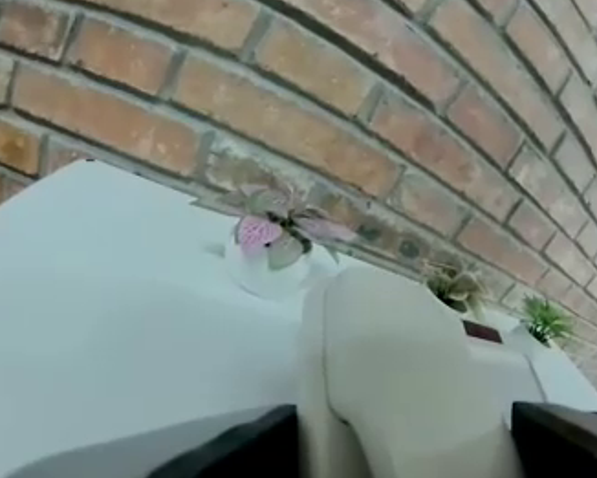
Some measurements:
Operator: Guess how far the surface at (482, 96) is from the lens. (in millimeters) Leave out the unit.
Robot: 235
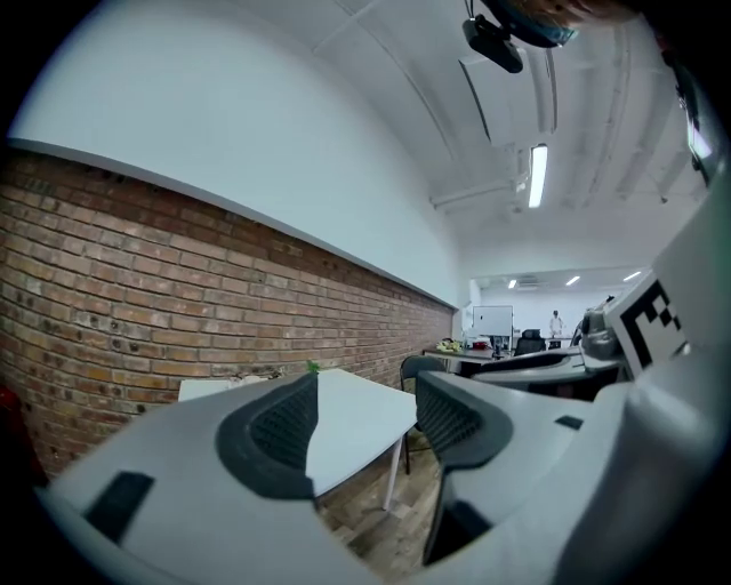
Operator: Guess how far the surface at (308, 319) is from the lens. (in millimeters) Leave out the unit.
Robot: 865
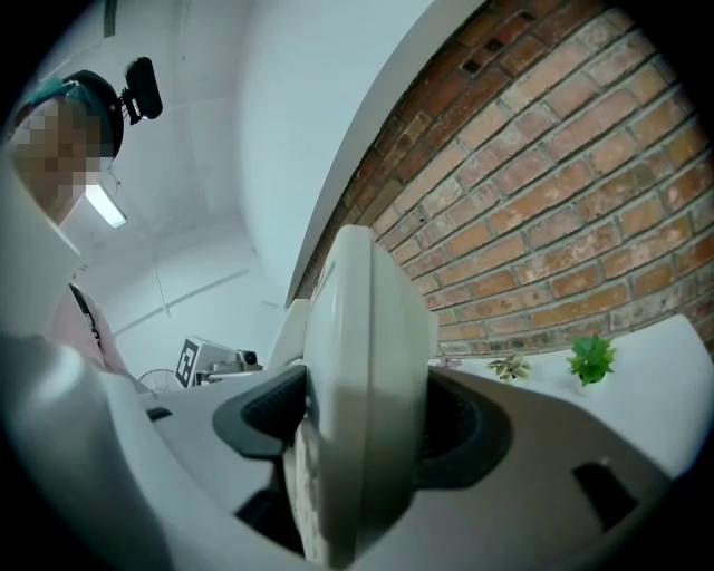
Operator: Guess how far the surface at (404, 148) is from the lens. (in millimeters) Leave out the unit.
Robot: 351
